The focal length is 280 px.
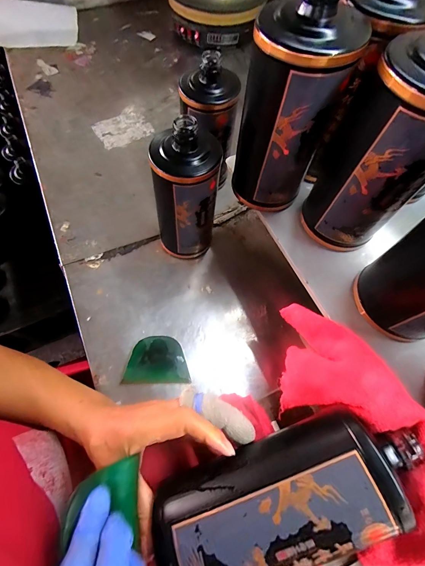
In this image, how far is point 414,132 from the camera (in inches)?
7.53

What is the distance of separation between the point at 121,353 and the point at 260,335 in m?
0.18

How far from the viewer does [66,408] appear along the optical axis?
281 millimetres

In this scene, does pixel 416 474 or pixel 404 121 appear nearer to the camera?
pixel 404 121

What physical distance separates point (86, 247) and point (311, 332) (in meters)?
0.33

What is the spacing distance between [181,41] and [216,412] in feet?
2.47

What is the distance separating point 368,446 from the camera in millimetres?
217

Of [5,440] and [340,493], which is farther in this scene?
[5,440]

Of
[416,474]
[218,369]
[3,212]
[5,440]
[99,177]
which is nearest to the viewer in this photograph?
[416,474]

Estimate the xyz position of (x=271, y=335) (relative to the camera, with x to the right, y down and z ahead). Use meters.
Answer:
(0.079, 0.070, 0.394)

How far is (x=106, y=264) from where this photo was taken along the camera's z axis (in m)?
0.41

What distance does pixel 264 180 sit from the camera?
286 millimetres

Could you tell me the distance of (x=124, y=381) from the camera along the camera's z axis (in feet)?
1.14

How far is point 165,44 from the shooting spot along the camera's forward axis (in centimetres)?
62.3

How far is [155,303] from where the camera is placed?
39.5cm

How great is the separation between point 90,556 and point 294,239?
304mm

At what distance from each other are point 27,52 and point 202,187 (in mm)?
659

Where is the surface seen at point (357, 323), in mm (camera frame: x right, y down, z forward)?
(137, 37, 281)

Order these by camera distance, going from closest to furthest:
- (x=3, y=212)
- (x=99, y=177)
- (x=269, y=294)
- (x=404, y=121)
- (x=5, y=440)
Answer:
(x=404, y=121) < (x=5, y=440) < (x=269, y=294) < (x=99, y=177) < (x=3, y=212)

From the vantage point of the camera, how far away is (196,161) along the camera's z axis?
28.8 cm

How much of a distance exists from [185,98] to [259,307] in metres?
0.29

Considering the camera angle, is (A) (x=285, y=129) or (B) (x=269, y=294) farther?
(B) (x=269, y=294)

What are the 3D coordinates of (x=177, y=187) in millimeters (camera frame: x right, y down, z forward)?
(-37, -103, 295)
